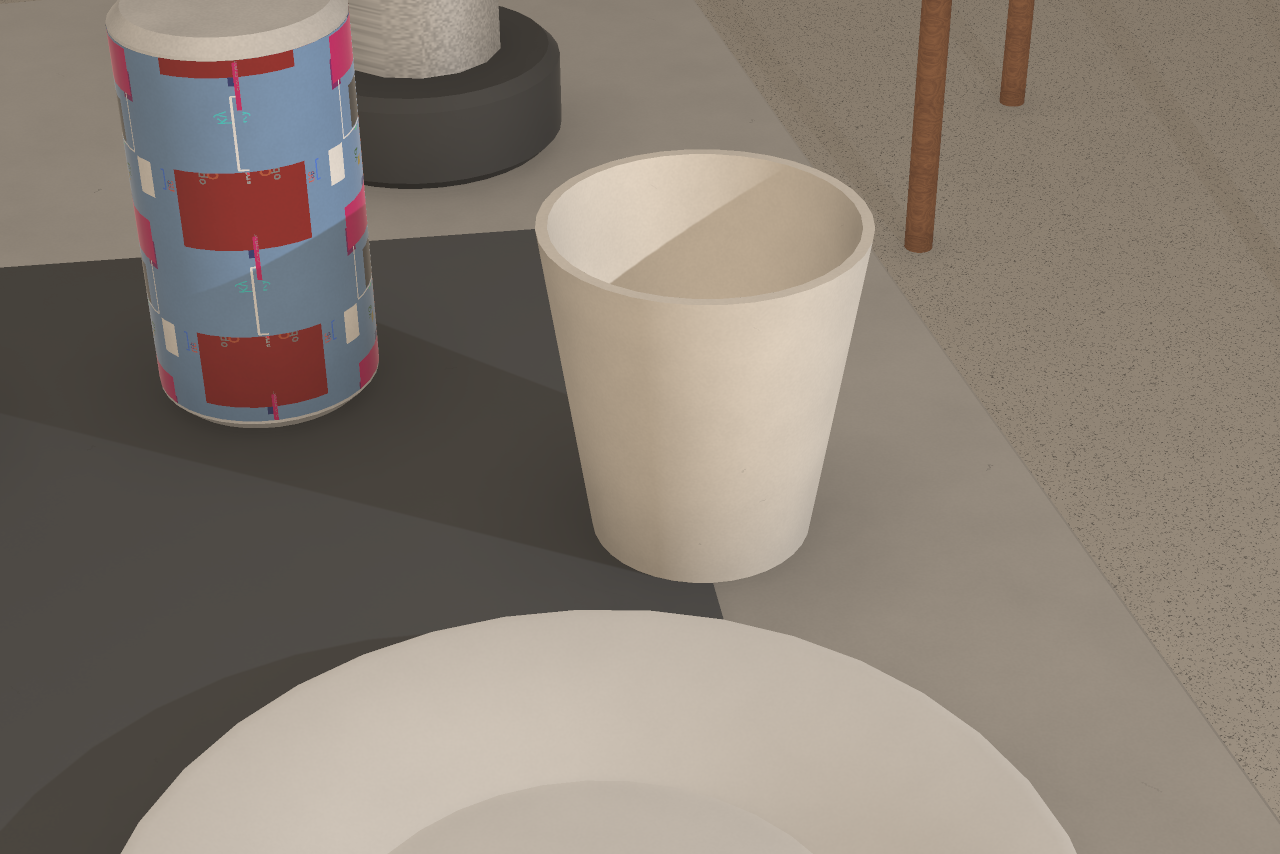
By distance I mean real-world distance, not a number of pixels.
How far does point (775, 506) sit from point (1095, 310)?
1474mm

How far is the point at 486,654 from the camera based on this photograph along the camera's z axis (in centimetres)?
49.2

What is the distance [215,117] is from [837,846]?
253mm

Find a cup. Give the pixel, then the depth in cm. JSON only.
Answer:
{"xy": [703, 376], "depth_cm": 49.7}

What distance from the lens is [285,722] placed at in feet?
1.542

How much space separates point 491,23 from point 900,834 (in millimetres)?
396

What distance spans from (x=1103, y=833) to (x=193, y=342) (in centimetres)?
28.9

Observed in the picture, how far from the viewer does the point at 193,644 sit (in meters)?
0.523

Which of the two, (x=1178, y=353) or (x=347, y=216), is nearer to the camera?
(x=347, y=216)

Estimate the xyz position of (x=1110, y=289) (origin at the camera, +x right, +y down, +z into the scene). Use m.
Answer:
(0.452, -0.132, 1.980)

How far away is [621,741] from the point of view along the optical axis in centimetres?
47.9

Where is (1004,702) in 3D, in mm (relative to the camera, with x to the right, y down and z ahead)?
(89, 67, 503)

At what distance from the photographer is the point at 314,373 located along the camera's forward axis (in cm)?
59.9

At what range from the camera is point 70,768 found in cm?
48.4

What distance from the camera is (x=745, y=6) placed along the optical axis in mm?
2602

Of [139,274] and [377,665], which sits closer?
[377,665]

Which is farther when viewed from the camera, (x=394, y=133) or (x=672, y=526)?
(x=394, y=133)

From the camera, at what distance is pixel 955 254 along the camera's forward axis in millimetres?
2042
